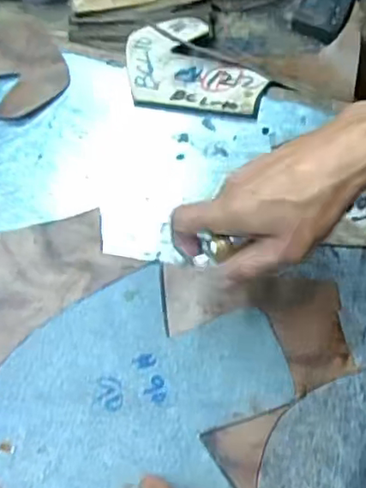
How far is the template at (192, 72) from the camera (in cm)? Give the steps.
Endpoints: (125, 64), (270, 80)
True span ≈ 14.3 cm
Span in the image = √((270 - 125)² + (80 - 64)²) = 146 px
Focal length ≈ 580 px
Distance from the camera = focal length × true span / span in the image = 580 × 14.3 / 146 = 56.8 cm
